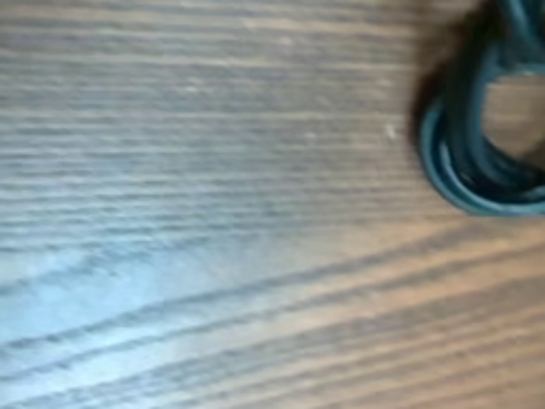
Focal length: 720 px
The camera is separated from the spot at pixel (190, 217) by 19 centimeters.
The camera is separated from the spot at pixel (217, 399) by 22 centimeters.
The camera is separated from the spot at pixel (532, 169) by 20 centimeters.
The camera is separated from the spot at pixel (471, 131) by 18 centimeters.
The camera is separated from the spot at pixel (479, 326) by 23 centimeters.
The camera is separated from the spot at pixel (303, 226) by 20 centimeters.
